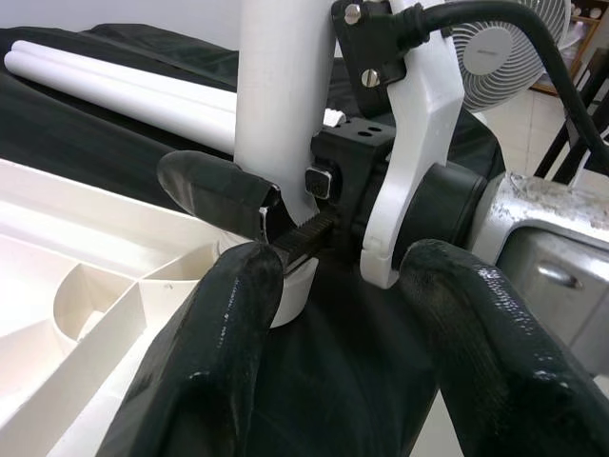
How much more distant from the viewpoint is the spot at pixel (85,148) than the spot at pixel (90,238) in millimeters? Roughly is fine. Answer: about 86mm
how far apart the spot at pixel (218,224) and the spot at pixel (265,280)
Give it in millimeters. Roughly is fine. Answer: about 59mm
i need the depth for the spot at pixel (50,130)
Give it in millimeters. Roughly is fine. Answer: about 295mm
distance from camera to the spot at pixel (218,224) in millimeters? Roughly is fine. Answer: about 144mm
